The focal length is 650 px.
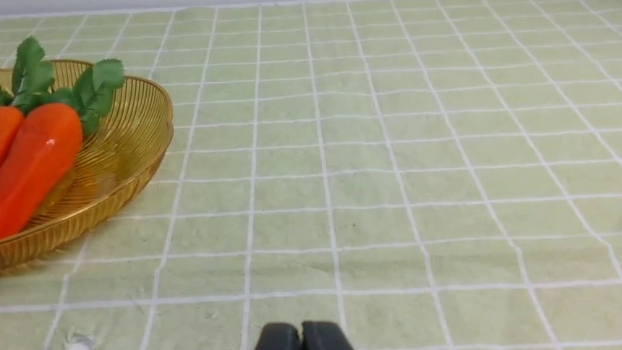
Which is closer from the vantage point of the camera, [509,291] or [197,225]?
[509,291]

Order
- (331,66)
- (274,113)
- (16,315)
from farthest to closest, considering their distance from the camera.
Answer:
(331,66) > (274,113) > (16,315)

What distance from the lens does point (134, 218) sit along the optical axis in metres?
0.397

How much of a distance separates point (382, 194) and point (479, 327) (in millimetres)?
121

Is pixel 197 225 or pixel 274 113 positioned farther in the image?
pixel 274 113

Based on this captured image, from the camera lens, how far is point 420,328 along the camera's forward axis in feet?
1.030

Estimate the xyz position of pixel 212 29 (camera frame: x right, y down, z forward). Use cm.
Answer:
(-10.2, -15.0, 67.9)

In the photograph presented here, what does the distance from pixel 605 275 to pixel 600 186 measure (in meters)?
0.087

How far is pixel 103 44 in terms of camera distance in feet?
2.144

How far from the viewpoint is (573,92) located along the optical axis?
20.73 inches

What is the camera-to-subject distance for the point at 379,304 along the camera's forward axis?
1.078 feet

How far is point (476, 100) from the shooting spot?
0.520m

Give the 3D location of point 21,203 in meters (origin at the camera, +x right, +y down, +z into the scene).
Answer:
(-0.172, 0.017, 0.383)

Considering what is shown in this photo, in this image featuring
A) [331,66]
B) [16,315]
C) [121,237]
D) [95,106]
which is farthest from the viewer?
[331,66]

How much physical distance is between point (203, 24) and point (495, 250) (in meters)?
0.441

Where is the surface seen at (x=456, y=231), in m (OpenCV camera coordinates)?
(0.083, 0.033, 0.378)

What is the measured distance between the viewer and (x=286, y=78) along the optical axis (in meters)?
0.568

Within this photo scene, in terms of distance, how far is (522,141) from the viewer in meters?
0.464

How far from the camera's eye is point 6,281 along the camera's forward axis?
1.142 ft

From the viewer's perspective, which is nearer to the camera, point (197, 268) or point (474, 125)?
point (197, 268)

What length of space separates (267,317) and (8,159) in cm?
20.2

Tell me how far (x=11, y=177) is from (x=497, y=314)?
11.33 inches

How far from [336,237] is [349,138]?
0.118 meters
